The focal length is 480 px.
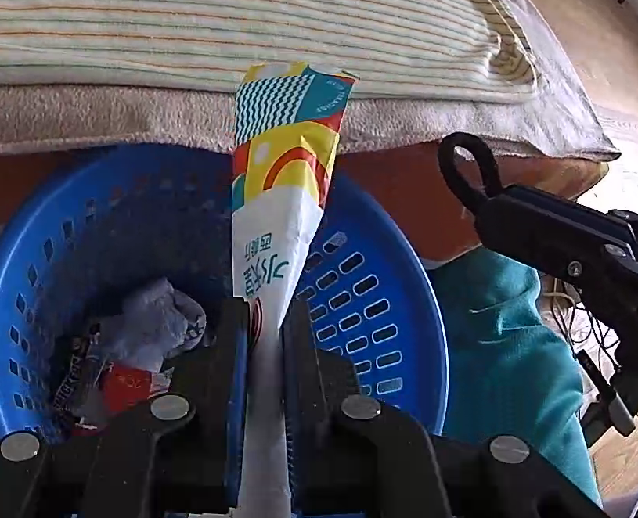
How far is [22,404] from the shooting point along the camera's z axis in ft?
0.68

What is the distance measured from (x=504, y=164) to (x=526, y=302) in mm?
206

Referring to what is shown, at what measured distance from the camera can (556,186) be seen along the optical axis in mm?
404

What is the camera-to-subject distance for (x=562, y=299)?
2.493 feet

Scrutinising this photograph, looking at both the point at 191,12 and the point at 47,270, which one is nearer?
the point at 191,12

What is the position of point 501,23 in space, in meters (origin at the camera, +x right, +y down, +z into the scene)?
(0.166, -0.198, 0.366)

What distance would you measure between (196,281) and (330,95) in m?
0.32

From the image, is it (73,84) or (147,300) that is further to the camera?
(147,300)

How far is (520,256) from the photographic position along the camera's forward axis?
0.15 m

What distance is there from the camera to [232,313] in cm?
11.0

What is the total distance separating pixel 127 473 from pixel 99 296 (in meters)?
0.36

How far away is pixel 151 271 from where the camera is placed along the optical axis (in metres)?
0.41

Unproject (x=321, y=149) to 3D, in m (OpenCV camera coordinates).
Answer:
(0.001, -0.031, 0.134)

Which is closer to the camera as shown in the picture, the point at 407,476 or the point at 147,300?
the point at 407,476

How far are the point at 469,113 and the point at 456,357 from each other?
245 millimetres

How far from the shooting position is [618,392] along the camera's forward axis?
61.6 centimetres

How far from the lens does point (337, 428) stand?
0.08 meters

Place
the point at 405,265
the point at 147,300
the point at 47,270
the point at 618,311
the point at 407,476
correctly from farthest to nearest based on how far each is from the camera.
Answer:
1. the point at 147,300
2. the point at 405,265
3. the point at 47,270
4. the point at 618,311
5. the point at 407,476

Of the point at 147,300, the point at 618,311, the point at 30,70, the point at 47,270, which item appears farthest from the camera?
the point at 147,300

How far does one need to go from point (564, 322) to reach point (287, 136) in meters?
0.76

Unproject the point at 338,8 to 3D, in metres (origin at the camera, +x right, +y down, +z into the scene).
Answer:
(0.015, -0.152, 0.267)

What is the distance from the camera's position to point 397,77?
0.26m

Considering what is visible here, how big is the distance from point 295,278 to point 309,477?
0.06 metres
